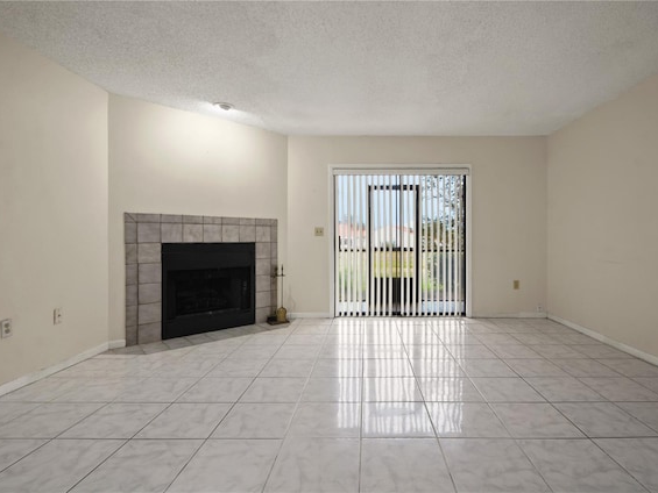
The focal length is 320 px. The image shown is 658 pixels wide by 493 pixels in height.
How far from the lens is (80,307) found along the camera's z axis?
2.85 m

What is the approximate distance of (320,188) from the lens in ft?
13.9

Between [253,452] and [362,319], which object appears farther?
[362,319]

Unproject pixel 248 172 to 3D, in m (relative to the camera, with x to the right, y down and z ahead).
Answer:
(-0.97, -0.90, 3.94)

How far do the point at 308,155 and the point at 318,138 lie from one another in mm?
257

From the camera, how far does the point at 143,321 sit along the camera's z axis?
329cm

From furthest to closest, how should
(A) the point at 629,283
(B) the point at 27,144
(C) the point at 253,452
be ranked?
(A) the point at 629,283 > (B) the point at 27,144 > (C) the point at 253,452

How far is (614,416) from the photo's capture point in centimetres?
179

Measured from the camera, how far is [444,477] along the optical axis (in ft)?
4.46

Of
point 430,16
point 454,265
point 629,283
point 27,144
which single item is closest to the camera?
point 430,16

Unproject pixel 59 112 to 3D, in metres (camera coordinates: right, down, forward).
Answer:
(-2.16, -1.09, 2.65)

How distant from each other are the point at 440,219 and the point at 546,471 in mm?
3237

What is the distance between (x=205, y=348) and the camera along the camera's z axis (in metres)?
3.15

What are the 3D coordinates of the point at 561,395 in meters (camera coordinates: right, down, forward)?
(1.53, 0.98, 2.05)

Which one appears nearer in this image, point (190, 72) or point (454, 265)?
point (190, 72)

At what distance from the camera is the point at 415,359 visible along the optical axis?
2.74m

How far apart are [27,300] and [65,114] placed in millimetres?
1511

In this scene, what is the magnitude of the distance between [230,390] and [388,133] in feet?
11.1

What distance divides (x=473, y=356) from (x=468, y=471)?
1561mm

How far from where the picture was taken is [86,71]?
2.72 metres

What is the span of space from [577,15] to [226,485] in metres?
3.16

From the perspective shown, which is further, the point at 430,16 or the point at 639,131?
the point at 639,131

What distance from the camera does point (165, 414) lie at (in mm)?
1935
